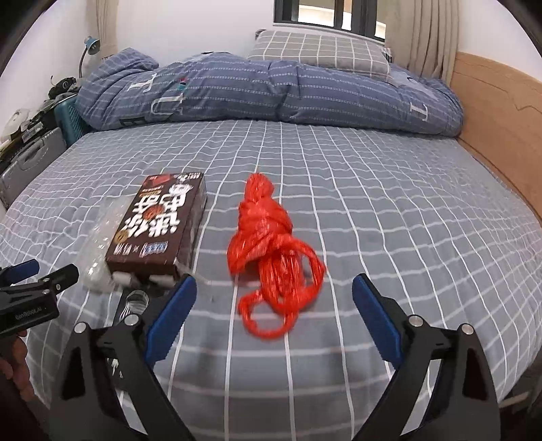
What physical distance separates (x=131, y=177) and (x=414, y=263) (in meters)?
0.525

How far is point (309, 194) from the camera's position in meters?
0.328

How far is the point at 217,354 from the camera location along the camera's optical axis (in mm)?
146

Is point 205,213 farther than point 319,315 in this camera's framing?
Yes

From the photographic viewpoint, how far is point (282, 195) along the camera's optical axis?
0.322m

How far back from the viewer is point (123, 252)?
6.57 inches

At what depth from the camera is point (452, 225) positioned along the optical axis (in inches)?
11.01

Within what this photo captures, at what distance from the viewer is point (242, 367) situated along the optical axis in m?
0.138

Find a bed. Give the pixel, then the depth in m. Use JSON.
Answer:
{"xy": [390, 220], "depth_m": 0.289}

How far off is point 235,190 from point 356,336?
26.2 cm

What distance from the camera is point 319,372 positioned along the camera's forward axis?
0.137 m

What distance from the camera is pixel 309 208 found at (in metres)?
0.299

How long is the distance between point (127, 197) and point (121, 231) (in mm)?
89

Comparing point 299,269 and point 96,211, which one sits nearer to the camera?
point 299,269

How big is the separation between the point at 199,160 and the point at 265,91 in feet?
1.140

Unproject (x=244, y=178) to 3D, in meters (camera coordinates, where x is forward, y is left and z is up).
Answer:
(0.352, 0.054, 0.072)

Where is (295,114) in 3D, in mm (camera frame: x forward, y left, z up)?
(632, -66, 357)

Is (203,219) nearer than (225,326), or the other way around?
(225,326)
